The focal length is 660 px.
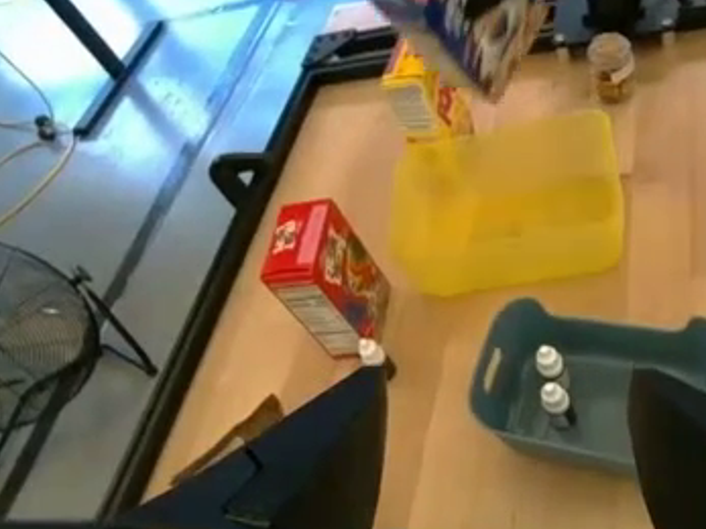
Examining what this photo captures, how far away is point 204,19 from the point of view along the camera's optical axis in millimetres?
3335

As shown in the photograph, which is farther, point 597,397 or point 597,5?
point 597,5

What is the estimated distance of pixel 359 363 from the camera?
0.55 metres

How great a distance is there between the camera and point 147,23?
357.2 centimetres

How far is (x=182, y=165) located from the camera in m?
2.62

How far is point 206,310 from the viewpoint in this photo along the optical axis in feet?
2.14

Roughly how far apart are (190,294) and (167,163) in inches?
28.99

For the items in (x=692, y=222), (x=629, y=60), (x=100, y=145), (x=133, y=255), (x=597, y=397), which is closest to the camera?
(x=597, y=397)

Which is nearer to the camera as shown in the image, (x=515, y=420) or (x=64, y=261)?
(x=515, y=420)

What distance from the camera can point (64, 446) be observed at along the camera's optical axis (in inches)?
75.05

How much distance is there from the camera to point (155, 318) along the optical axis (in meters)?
2.14

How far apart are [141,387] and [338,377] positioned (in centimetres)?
150.9

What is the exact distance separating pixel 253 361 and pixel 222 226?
1.74 m

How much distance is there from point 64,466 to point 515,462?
67.34 inches

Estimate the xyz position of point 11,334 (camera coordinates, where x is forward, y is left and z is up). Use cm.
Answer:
(176.9, 84.5, -17.8)

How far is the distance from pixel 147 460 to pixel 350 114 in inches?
16.87

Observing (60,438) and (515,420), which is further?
(60,438)

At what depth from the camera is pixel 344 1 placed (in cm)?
291.6

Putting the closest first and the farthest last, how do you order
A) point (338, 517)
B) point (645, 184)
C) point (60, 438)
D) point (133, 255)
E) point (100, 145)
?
point (338, 517) < point (645, 184) < point (60, 438) < point (133, 255) < point (100, 145)

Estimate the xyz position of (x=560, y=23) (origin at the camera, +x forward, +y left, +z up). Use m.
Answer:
(0.681, -0.221, 0.257)

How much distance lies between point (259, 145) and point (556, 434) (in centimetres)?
218.7

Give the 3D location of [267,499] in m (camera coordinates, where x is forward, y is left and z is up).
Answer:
(0.064, 0.008, -0.022)

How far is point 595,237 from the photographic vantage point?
1.564 ft
